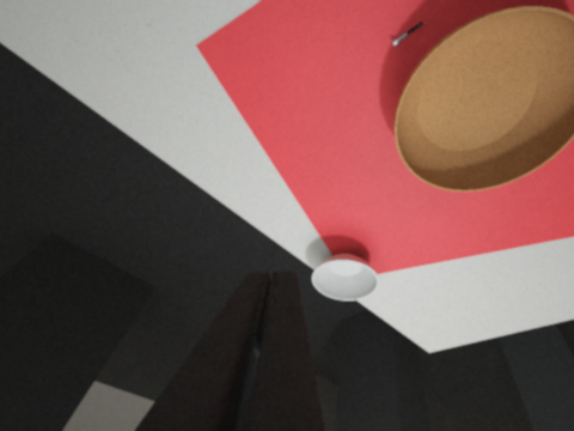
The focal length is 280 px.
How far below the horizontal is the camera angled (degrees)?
around 47°
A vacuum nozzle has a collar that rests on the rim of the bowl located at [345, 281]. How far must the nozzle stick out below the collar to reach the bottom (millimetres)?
around 25 millimeters
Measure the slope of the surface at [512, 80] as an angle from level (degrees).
around 0°
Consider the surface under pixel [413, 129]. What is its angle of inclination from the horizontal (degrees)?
around 40°
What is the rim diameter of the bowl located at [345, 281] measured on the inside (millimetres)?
around 78 millimeters
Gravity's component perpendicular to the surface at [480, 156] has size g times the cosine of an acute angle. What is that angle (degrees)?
around 40°
